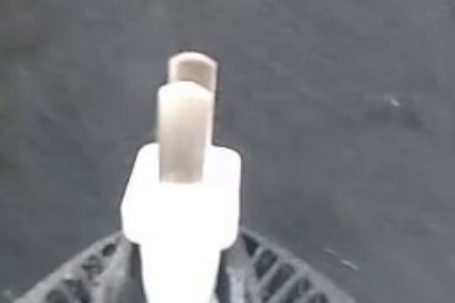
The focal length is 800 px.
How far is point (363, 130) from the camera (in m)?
0.176
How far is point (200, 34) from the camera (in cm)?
17.2
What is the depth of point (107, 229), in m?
0.160
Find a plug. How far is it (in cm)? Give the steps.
Location: (186, 178)
Opposite edges: (125, 234), (236, 239)
Span in pixels = sqrt((236 - 125)^2 + (239 - 234)^2) = 111 px
Physical span: about 1.5 cm
Depth = focal length * physical span / span in pixels = 800 * 1.5 / 111 = 10.8 cm
